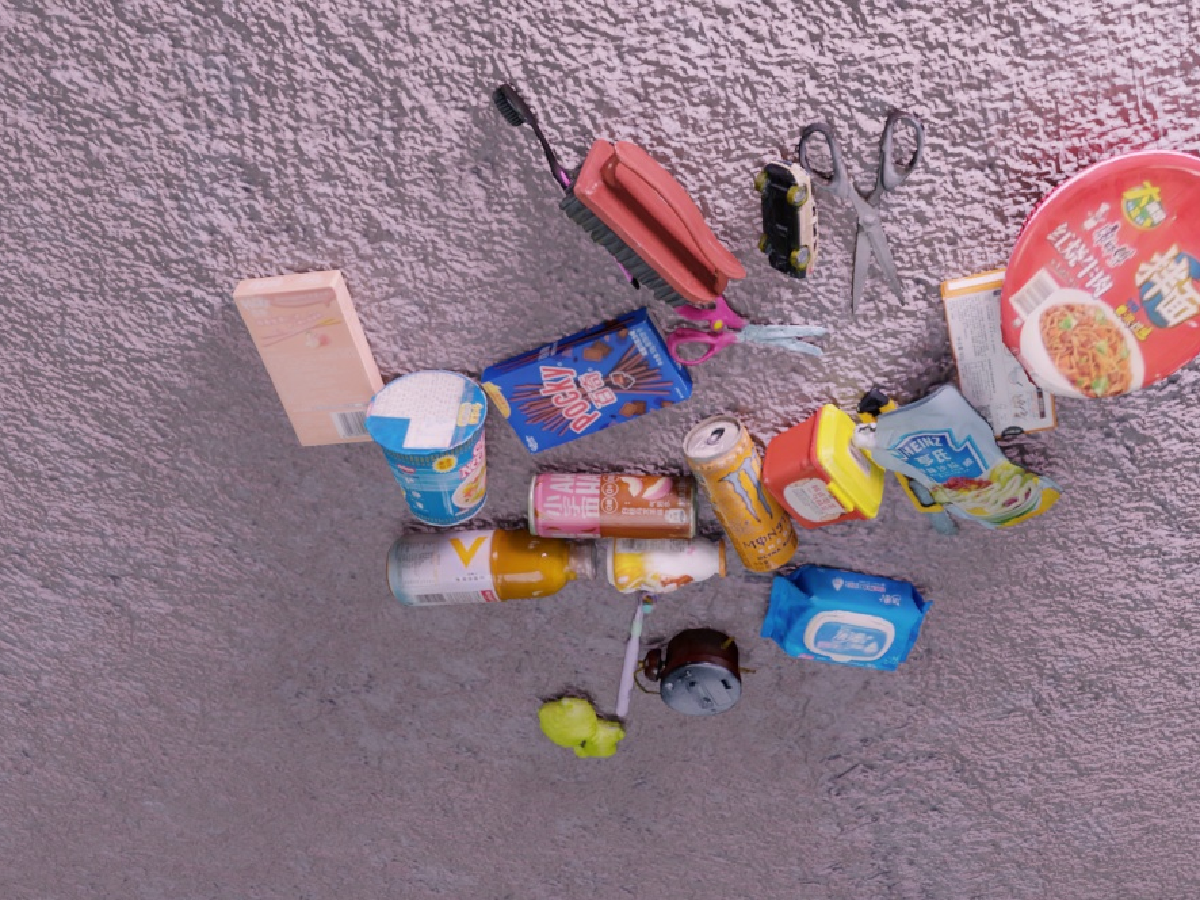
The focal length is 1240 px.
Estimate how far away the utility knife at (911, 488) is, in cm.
110.3
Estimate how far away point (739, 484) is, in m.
1.07
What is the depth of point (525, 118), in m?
0.93
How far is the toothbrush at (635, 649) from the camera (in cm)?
127.5
